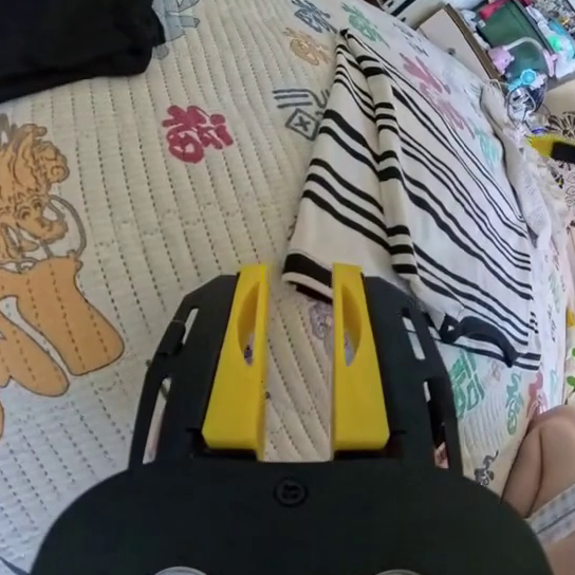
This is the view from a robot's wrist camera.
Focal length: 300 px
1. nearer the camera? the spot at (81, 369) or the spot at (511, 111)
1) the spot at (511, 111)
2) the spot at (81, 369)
2
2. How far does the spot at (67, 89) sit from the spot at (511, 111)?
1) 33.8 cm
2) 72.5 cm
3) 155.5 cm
3
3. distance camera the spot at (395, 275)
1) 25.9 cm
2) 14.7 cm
1
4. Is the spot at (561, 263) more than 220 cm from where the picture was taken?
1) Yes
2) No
2
